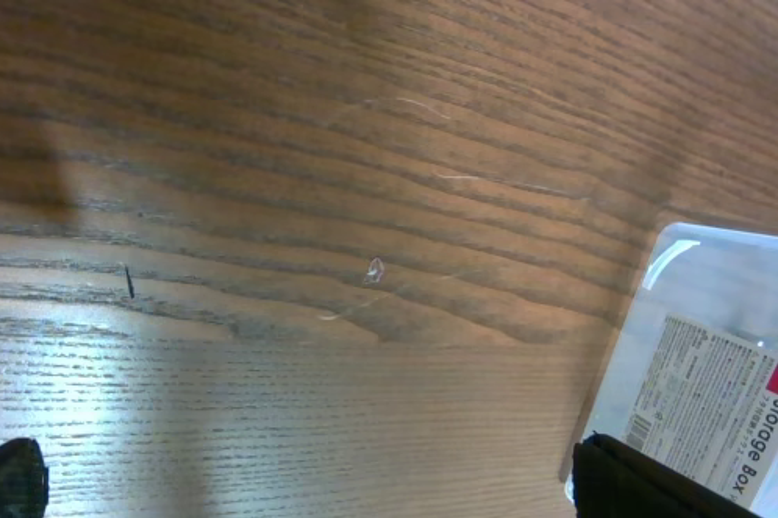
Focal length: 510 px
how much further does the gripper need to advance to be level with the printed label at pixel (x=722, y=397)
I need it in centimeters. 9.6
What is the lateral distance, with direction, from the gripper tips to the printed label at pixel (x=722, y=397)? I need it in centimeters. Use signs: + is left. -16.4
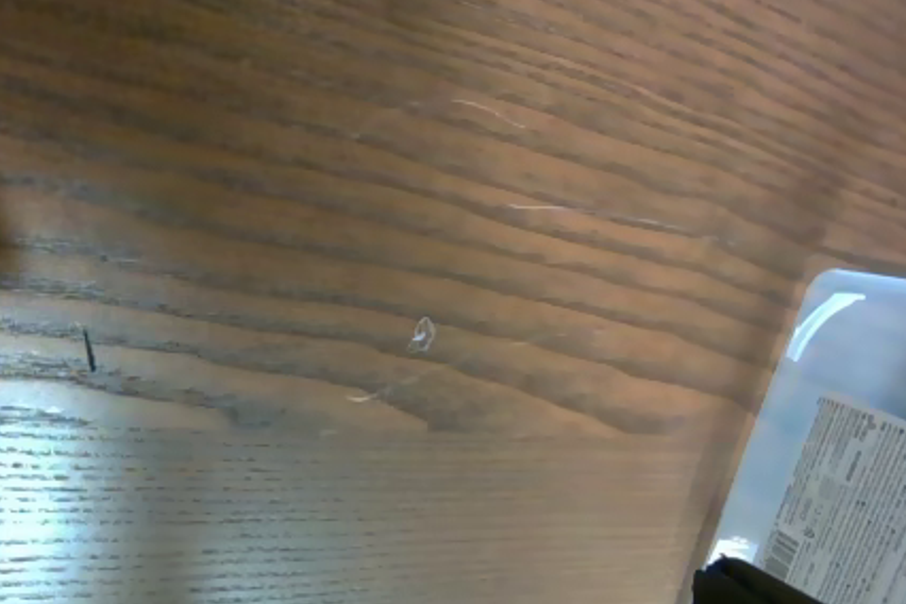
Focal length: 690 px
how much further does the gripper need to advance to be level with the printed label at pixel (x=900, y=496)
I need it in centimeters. 9.7
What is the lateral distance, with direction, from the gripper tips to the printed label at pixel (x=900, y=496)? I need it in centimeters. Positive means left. -16.4
